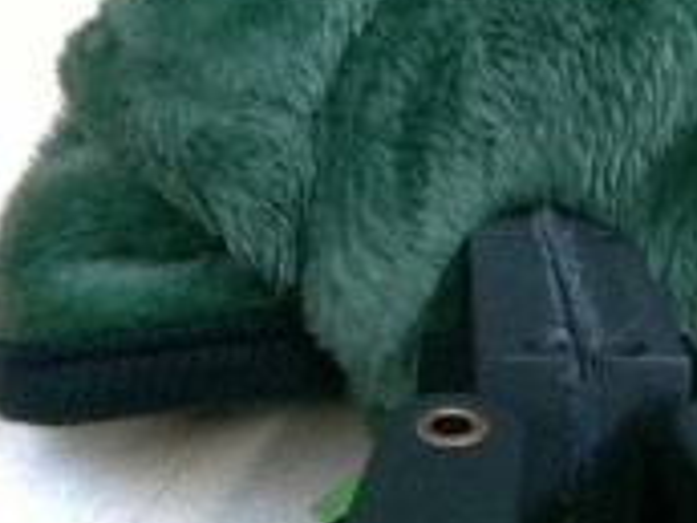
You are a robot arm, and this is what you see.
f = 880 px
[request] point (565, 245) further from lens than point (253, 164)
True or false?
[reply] False.
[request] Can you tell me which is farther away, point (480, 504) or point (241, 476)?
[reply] Point (241, 476).
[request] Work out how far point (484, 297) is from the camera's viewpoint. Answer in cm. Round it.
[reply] 8cm.
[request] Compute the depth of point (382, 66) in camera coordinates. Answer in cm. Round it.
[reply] 11cm.
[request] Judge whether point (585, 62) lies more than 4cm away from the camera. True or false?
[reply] True.
